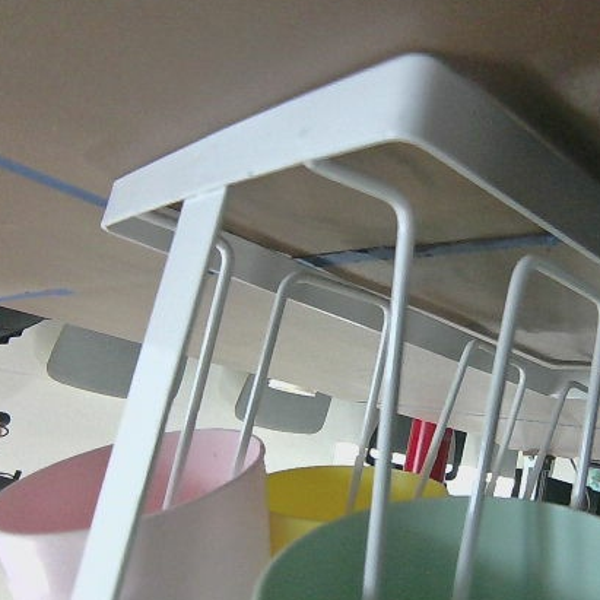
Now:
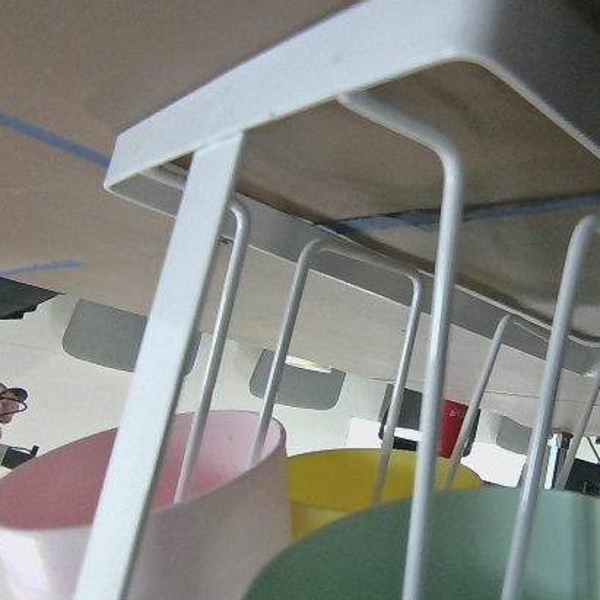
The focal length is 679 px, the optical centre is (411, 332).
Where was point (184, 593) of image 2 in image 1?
[171, 593]
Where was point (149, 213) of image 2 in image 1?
[142, 250]
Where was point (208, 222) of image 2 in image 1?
[196, 259]
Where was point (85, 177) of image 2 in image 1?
[83, 217]
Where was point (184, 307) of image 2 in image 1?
[174, 337]
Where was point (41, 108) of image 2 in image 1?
[46, 158]
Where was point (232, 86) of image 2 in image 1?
[217, 147]
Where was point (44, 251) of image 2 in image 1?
[37, 280]
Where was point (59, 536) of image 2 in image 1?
[58, 539]
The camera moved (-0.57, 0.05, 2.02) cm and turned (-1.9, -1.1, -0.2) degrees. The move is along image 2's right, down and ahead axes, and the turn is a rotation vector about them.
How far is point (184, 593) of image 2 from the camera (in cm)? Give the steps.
Match in image 1: (171, 593)
Lens distortion: small
Corrected for the turn = (171, 593) rotated by (1.9, 1.1, 0.2) degrees = (187, 565)
Disparity in y = 565 - 593 = -28 px
Pixels from centre = 565 - 332 = 233 px
Depth = (focal length * move down - pixels from centre * move ahead) / disparity = (679 * 0.05 - 233 * 2.02) / (-28) = (33.95 - 470.66) / (-28) = -436.71 / (-28) = 15.6 cm
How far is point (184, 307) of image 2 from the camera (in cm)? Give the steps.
Match in image 1: (174, 337)
Lens distortion: small
Corrected for the turn = (174, 337) rotated by (1.9, 1.1, 0.2) degrees = (188, 314)
Disparity in y = 314 - 307 = 7 px, too small to triangulate
Depth ≈ 12.0 cm
